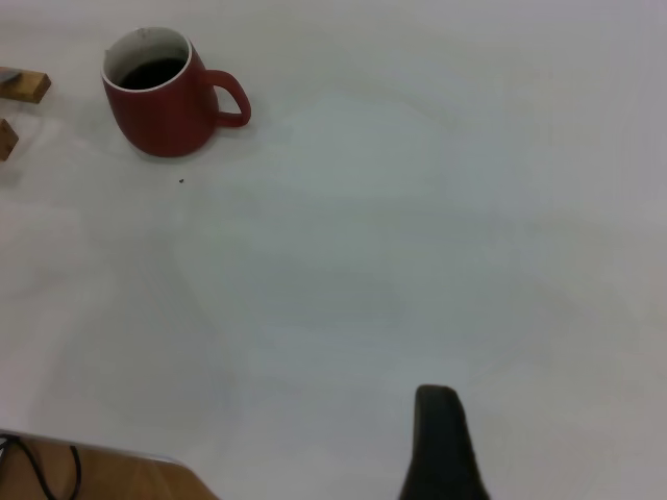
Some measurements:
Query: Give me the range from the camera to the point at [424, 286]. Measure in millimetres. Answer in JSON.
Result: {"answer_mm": 529}
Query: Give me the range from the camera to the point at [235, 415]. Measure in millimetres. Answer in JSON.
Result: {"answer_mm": 480}
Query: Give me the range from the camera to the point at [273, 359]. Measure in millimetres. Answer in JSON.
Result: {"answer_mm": 501}
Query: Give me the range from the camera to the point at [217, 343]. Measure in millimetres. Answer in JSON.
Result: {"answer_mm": 510}
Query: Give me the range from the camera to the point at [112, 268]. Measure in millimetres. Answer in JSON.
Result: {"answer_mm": 549}
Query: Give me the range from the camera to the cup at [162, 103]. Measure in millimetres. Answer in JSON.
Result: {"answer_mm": 538}
